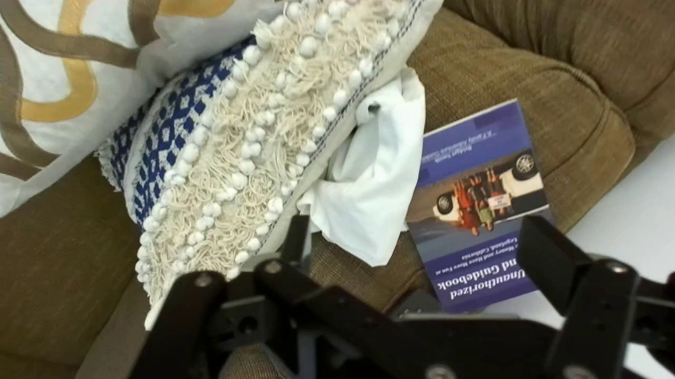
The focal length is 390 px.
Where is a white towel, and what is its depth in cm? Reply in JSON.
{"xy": [355, 203], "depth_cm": 36.8}
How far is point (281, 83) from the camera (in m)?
0.338
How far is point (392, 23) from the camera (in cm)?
33.1
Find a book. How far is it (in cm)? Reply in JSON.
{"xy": [479, 190], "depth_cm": 42.7}
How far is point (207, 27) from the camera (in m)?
0.366
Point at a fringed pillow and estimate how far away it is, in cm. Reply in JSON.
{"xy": [247, 150], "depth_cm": 36.8}
